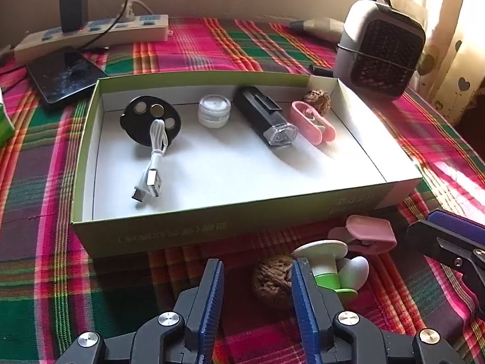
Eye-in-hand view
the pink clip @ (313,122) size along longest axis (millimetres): 50
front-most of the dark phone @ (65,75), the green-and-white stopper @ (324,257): green-and-white stopper
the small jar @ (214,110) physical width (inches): 1
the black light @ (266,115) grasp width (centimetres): 3
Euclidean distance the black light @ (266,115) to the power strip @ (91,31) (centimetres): 31
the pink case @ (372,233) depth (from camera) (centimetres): 16
